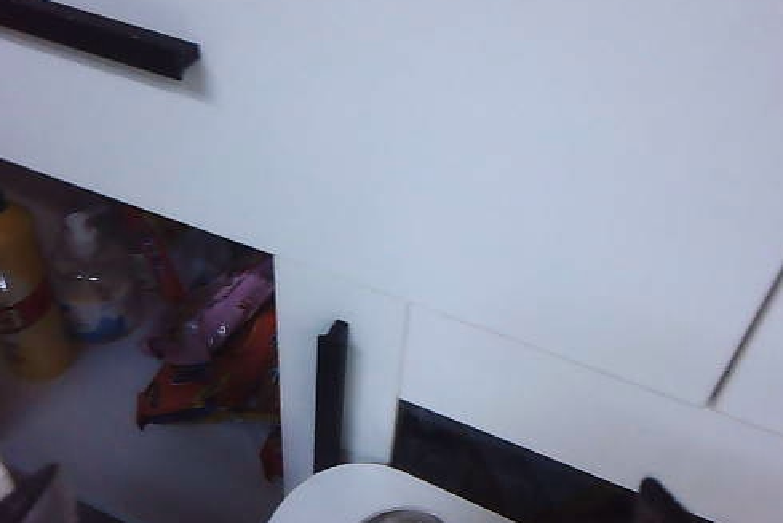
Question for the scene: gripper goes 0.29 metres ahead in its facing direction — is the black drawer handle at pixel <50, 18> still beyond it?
No
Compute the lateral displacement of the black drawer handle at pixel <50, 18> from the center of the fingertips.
Around 14 centimetres to the left.
